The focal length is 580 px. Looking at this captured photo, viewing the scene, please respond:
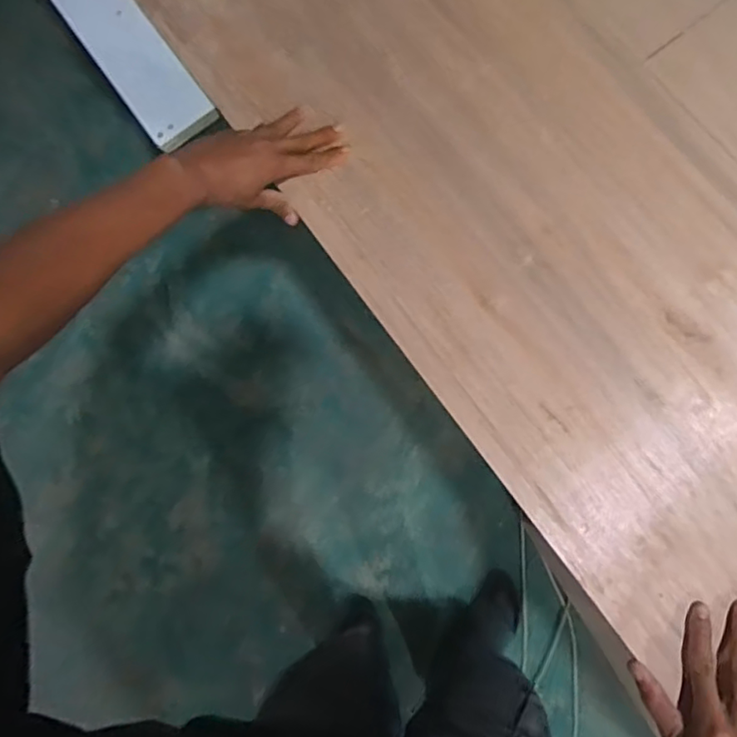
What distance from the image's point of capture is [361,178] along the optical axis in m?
0.626

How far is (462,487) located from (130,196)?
3.467ft

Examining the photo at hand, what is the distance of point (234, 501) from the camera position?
1494 mm

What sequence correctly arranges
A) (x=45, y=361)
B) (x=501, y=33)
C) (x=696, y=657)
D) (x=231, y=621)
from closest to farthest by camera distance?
(x=696, y=657) → (x=501, y=33) → (x=231, y=621) → (x=45, y=361)

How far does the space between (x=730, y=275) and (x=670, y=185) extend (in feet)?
0.375

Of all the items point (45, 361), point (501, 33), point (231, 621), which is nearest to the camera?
point (501, 33)

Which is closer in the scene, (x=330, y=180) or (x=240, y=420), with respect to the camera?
(x=330, y=180)

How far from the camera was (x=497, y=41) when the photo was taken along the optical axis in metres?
0.598

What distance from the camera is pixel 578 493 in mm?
544

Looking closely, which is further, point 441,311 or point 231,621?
point 231,621

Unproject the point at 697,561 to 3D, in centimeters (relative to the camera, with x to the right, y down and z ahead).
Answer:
(30.0, 17.4, 51.1)

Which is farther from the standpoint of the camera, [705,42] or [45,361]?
[45,361]

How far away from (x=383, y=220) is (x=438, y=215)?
61 mm

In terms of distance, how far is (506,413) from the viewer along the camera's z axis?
0.568m

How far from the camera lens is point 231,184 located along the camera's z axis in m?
0.570

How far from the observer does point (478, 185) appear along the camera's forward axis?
1.962ft

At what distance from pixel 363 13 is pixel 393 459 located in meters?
1.003

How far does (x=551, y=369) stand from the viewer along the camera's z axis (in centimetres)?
55.9

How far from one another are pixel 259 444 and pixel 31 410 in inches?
21.62

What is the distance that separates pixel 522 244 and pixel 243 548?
1.118 m

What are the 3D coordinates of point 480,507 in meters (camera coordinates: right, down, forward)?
(0.268, 0.308, 1.365)

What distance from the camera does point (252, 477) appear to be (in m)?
1.495

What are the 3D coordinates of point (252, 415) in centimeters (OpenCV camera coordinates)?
(-25.8, 9.6, 150.4)
